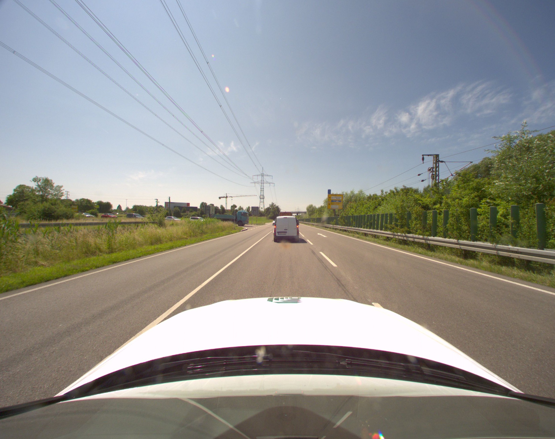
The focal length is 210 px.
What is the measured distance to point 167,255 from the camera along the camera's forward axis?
9328 mm

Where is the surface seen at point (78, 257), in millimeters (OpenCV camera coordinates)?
(-7975, 1539, 8163)

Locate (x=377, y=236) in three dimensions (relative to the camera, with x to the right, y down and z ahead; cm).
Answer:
(734, 138, 1591)

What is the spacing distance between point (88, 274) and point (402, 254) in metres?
11.1

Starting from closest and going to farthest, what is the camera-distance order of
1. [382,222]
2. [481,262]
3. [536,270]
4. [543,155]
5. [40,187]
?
[536,270] < [481,262] < [543,155] < [382,222] < [40,187]

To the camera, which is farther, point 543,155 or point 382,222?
point 382,222

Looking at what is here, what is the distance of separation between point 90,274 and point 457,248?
41.6 feet

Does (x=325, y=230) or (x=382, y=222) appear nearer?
(x=382, y=222)

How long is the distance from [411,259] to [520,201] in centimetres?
518

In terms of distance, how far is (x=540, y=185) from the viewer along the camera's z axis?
818cm

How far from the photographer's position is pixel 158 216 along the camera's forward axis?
108 ft

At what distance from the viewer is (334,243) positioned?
43.6 ft

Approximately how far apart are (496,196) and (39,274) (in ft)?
58.5

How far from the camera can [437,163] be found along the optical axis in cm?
2222

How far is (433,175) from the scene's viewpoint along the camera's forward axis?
894 inches

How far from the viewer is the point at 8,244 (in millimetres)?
7112

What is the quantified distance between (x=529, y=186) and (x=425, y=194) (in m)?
7.27

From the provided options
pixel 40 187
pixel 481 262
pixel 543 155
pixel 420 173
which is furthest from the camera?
pixel 40 187

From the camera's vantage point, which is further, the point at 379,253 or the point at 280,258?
the point at 379,253

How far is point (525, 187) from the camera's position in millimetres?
8343

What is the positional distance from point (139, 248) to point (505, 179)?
17.8 meters

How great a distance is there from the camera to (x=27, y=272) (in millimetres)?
6000

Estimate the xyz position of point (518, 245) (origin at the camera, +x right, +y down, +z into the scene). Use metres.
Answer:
(6.77, 0.76, 5.92)
